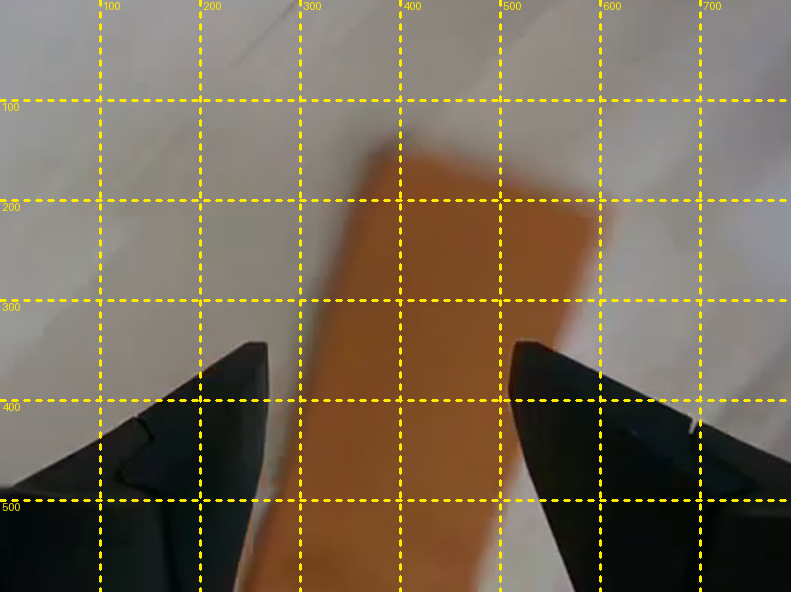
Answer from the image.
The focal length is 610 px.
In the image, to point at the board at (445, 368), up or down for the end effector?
Down.
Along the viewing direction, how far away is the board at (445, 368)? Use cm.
26.0 centimeters.
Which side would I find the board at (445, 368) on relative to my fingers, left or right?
Right.
